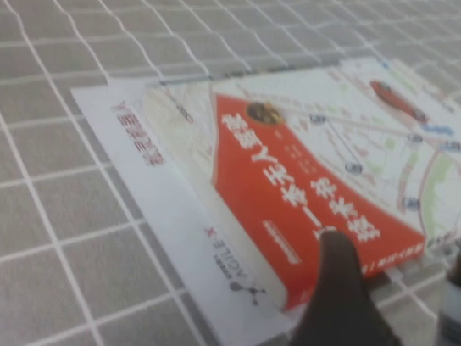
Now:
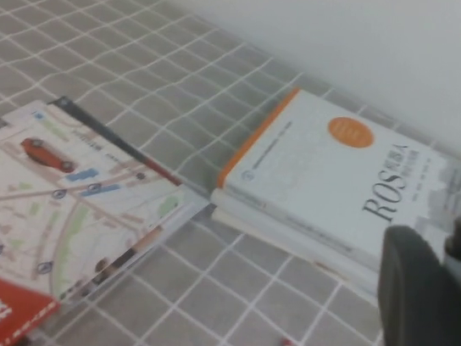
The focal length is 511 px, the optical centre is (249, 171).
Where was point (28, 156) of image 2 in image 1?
[377, 95]
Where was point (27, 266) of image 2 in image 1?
[391, 195]
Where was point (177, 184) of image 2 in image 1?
out of view
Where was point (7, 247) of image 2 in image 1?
[366, 169]
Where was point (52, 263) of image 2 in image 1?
[419, 202]
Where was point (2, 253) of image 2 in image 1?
[362, 173]
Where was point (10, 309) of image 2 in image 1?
[378, 232]
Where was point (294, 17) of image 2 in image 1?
out of view
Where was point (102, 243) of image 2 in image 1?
out of view
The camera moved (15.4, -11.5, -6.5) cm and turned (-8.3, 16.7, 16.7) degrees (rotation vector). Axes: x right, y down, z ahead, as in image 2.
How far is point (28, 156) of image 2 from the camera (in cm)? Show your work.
Same point in image 1: (377, 95)
Lens distortion: small
Corrected for the turn = (377, 95) rotated by (8.3, -16.7, -16.7) degrees = (191, 8)
Shift in x = 191 - 28 = 163 px
Pixels from centre = 191 - 249 = -58 px
Depth = (focal length * move right - pixels from centre * move ahead) / shift = (511 * 15.4 - (-58) * (-6.5)) / 163 = (7869.4 - 377) / 163 = 7492.4 / 163 = 46.0 cm
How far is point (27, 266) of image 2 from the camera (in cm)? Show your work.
Same point in image 1: (391, 195)
Lens distortion: small
Corrected for the turn = (391, 195) rotated by (8.3, -16.7, -16.7) degrees = (231, 102)
Shift in x = 231 - 27 = 204 px
Pixels from centre = 231 - 249 = -18 px
Depth = (focal length * move right - pixels from centre * move ahead) / shift = (511 * 15.4 - (-18) * (-6.5)) / 204 = (7869.4 - 117) / 204 = 7752.4 / 204 = 38.0 cm
